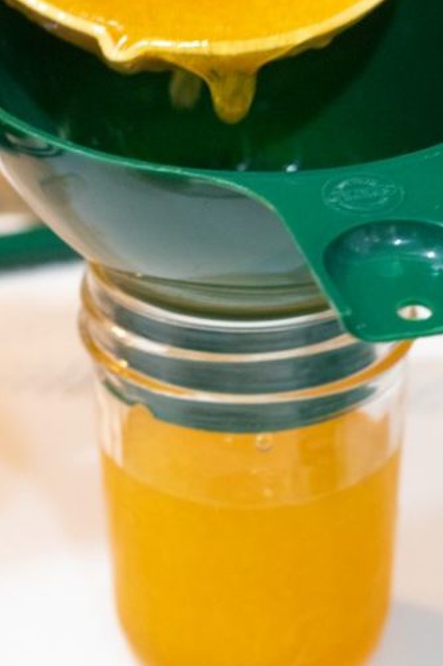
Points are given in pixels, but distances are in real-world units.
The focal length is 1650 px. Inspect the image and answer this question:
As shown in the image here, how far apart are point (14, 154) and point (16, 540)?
200mm

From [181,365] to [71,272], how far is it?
26cm

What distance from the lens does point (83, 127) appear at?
0.52 m

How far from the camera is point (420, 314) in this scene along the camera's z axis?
1.17 feet

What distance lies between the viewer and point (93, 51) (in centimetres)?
48

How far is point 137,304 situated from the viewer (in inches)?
17.9

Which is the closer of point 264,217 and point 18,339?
point 264,217

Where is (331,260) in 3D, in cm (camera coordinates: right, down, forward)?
(2, -2, 36)

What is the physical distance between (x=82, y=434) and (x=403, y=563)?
135 millimetres

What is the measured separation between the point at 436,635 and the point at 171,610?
0.09 m

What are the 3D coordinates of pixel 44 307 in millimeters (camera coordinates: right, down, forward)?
(-74, -11, 692)

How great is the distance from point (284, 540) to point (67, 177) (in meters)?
0.14

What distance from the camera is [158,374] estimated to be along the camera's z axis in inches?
18.3

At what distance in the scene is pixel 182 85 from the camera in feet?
1.70

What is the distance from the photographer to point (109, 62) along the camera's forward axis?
45cm

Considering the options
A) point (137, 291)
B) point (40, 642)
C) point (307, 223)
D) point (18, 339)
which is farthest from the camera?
point (18, 339)

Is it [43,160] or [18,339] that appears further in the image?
[18,339]

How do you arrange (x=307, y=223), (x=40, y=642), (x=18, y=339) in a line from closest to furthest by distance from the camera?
(x=307, y=223), (x=40, y=642), (x=18, y=339)

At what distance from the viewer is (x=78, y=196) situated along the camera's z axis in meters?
0.40

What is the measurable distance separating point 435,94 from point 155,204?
152 millimetres

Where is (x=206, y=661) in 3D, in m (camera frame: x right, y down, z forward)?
(0.00, 0.10, 0.51)

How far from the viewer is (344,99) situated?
1.75ft
